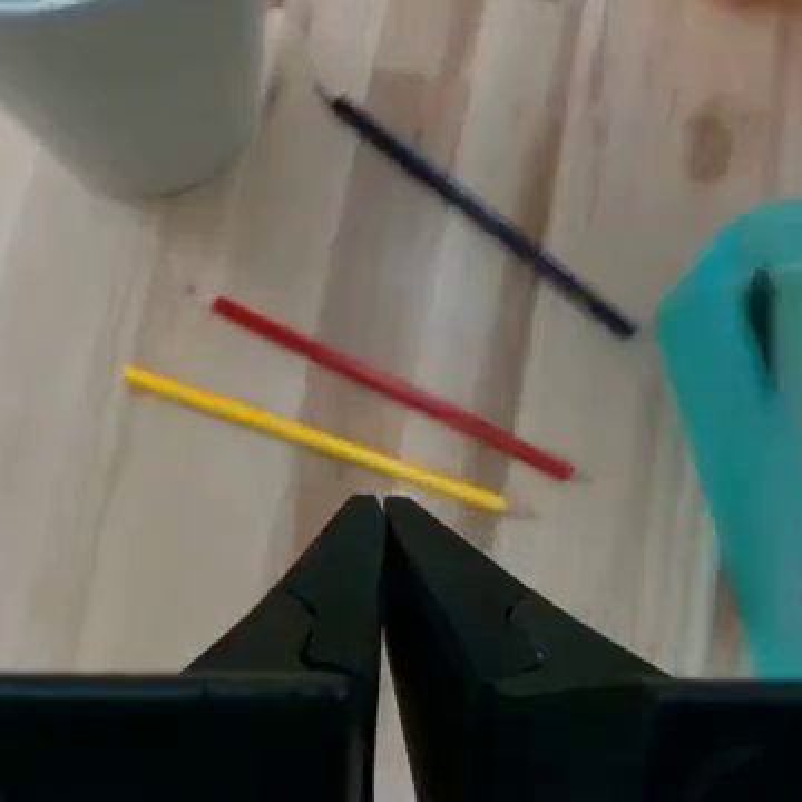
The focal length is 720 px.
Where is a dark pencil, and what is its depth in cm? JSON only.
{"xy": [413, 163], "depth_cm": 31.0}
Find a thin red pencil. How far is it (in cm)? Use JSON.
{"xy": [248, 319], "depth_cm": 30.0}
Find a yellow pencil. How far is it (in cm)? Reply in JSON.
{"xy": [170, 388], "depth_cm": 29.4}
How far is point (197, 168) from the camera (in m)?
0.292
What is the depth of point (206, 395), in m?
0.294
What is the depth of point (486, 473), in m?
0.293
